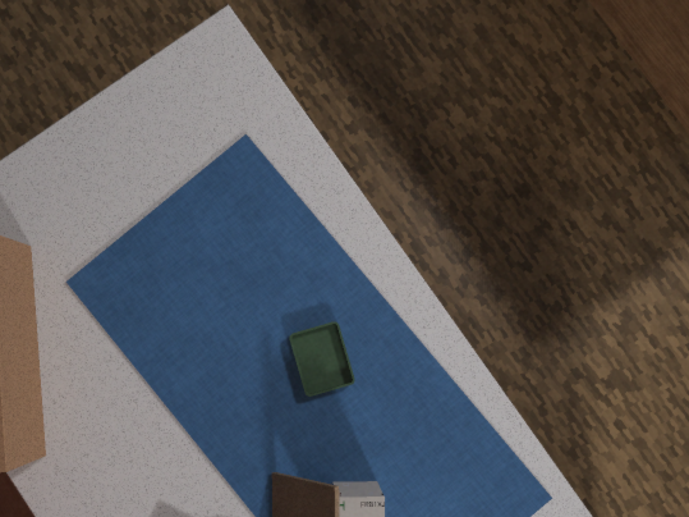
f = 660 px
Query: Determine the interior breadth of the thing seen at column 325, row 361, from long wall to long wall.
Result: 0.06 m.
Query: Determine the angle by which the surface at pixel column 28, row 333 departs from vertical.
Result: 0°.
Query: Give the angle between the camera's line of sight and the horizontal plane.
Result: 82°.
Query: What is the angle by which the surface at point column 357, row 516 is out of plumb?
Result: 90°.
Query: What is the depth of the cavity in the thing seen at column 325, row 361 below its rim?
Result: 0.01 m.
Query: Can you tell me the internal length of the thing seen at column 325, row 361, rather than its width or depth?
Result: 0.07 m.
